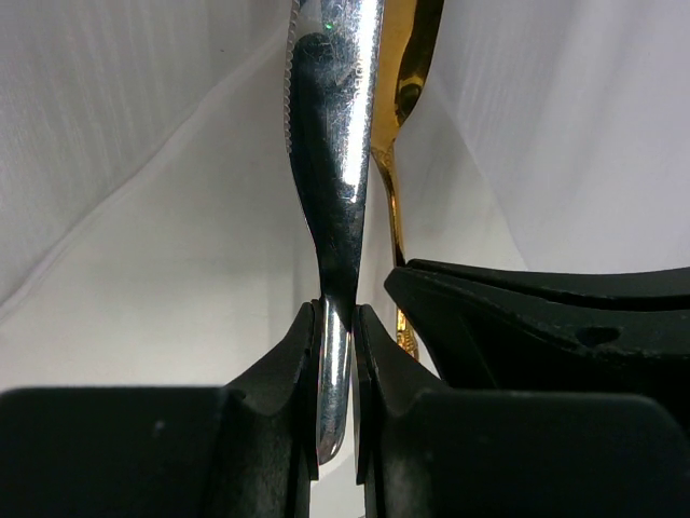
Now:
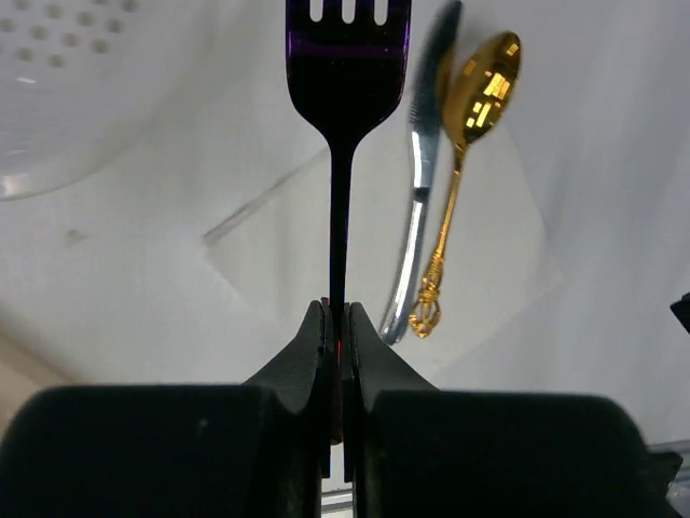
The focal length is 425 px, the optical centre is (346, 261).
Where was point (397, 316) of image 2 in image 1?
hidden
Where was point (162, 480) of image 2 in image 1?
on the gripper
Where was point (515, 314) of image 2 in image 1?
hidden
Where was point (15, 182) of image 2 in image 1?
out of view
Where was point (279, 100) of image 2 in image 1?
out of view
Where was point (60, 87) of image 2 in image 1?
out of view
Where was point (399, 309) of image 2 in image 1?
hidden
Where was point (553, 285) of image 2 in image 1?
hidden
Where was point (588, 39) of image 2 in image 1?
out of view
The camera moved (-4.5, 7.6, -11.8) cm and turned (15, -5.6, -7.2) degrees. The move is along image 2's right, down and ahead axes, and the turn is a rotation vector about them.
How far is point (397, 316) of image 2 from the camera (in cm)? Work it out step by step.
Same point in image 1: hidden, so can't triangulate
Depth by eye ≈ 30.7 cm
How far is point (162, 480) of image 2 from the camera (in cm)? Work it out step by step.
Same point in image 1: it moves with the camera, so can't triangulate
Depth by eye ≈ 2.9 cm
